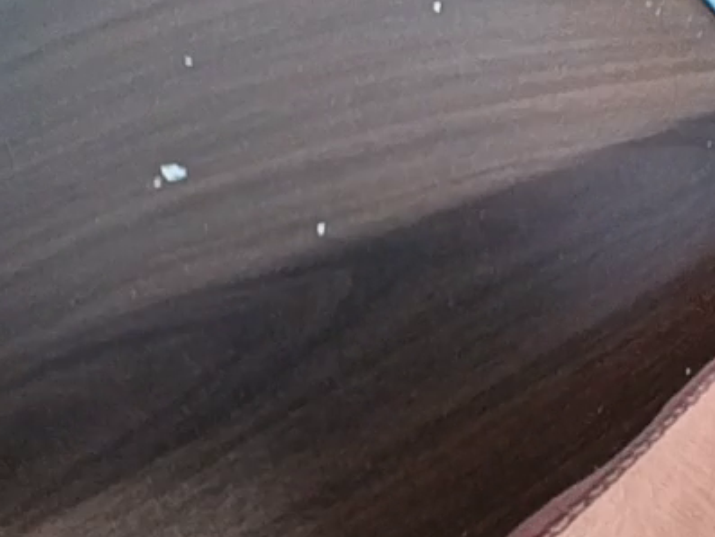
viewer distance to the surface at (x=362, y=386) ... 19 cm
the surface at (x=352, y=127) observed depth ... 22 cm
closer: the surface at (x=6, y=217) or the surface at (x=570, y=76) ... The surface at (x=6, y=217)
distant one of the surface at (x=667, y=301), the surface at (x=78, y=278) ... The surface at (x=667, y=301)
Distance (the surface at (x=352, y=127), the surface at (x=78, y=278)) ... 11 cm
